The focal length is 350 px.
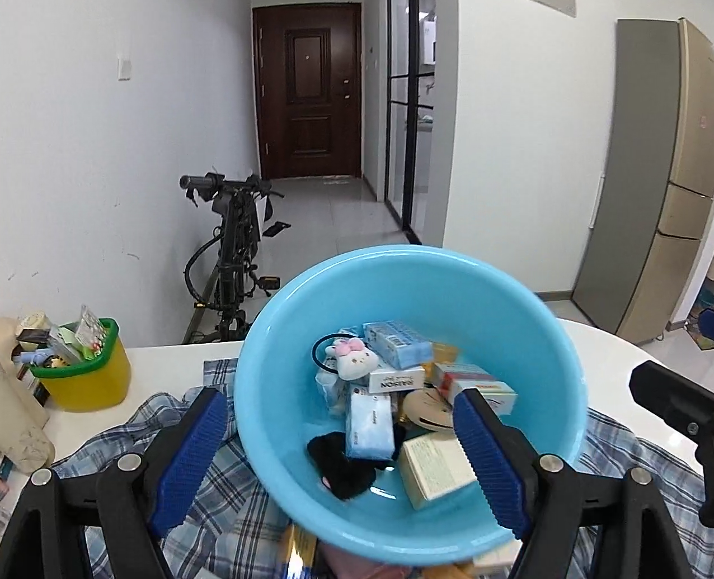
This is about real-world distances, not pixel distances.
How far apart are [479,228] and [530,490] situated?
1671 mm

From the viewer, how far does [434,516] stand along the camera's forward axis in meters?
0.250

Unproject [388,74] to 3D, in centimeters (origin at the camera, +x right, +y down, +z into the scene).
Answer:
(29.2, -189.2, 258.5)

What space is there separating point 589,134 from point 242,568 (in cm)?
200.3

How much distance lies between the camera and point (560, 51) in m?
1.101

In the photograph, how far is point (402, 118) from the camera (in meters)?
2.430

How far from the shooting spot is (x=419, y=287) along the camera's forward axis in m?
0.379

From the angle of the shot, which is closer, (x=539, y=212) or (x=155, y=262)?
(x=155, y=262)

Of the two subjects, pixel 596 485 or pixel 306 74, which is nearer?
pixel 596 485

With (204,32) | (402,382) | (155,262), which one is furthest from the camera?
(204,32)

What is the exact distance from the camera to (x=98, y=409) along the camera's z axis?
1.143 feet

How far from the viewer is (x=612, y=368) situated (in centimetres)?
43.8

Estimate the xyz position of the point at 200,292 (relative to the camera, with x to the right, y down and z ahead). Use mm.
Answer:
(-871, 13, 1781)

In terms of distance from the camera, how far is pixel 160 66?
1077mm

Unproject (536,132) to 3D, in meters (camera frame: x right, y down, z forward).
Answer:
(0.850, -0.739, 1.336)

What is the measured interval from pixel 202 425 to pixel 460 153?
1.525 m

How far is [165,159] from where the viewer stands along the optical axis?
1272mm

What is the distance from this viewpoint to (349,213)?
303.0cm

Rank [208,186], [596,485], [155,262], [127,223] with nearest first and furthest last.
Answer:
[596,485], [208,186], [127,223], [155,262]

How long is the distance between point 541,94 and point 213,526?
5.881 ft

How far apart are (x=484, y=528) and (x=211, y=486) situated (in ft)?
0.870

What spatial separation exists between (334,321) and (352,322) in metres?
0.025

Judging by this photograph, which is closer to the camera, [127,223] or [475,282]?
[475,282]
